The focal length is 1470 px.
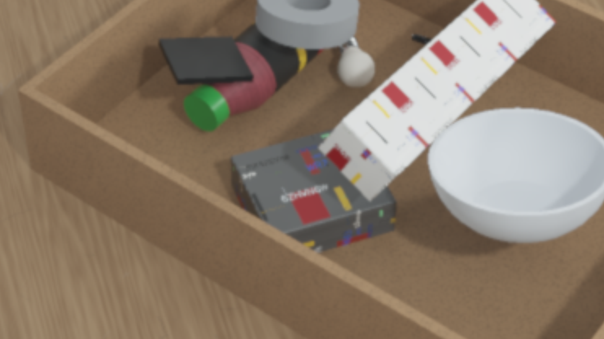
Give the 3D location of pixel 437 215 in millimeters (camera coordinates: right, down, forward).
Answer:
(89, 30, 975)

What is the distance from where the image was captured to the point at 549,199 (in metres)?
0.911

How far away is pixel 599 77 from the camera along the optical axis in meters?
1.037

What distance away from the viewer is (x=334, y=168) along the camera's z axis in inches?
37.87

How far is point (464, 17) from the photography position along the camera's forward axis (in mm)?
961

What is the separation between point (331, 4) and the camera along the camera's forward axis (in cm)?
100.9

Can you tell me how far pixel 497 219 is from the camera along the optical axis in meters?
0.845

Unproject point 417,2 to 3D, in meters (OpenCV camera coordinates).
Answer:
(0.087, -0.126, 1.105)

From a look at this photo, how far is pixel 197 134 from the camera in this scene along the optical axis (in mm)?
1024

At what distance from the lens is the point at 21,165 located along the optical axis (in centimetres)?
100.6

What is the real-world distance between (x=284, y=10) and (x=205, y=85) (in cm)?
7.4

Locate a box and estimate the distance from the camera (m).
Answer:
(435,87), 0.920 m
